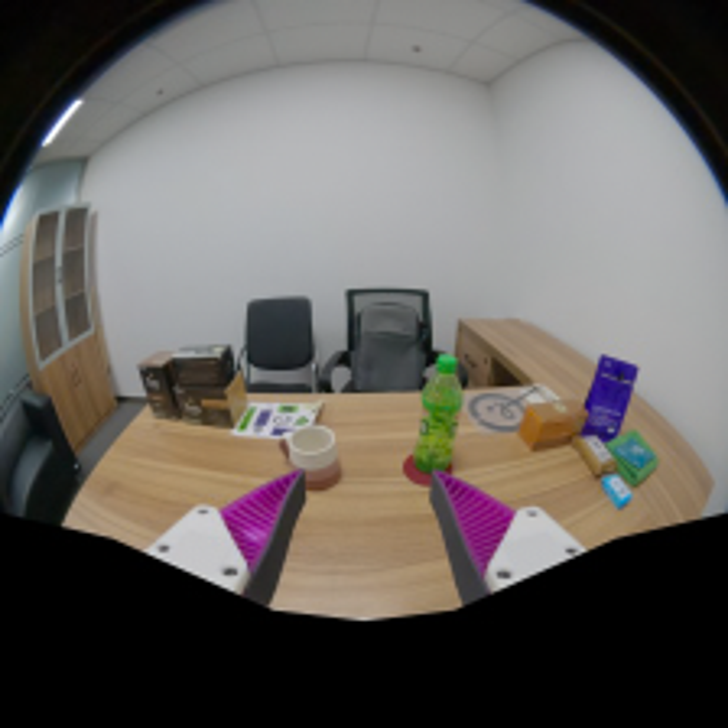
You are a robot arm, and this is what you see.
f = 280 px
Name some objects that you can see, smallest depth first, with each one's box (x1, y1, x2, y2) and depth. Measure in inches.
green plastic bottle: [413, 354, 462, 474]; 15.7 in
orange cardboard box: [520, 400, 588, 448]; 18.0 in
white mug: [280, 426, 341, 491]; 18.3 in
red round coaster: [403, 455, 452, 484]; 18.4 in
dark brown box: [172, 344, 234, 387]; 20.1 in
dark brown box: [136, 351, 179, 419]; 20.4 in
dark brown box: [176, 384, 234, 429]; 21.4 in
wooden cabinet: [455, 322, 530, 387]; 44.6 in
black office chair: [318, 289, 442, 393]; 50.0 in
black office chair: [237, 296, 318, 393]; 58.5 in

